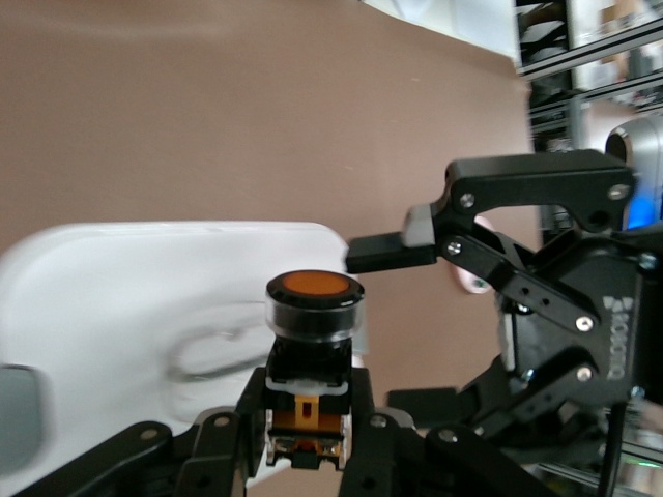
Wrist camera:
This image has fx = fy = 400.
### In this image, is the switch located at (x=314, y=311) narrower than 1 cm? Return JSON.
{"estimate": false}

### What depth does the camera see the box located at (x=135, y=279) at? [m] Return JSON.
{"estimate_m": 0.297}

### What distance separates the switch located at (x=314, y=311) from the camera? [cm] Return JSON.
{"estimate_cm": 12.6}

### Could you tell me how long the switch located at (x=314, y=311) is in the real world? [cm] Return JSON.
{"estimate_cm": 6.7}

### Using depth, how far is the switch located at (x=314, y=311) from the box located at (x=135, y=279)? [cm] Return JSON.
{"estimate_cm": 22.2}

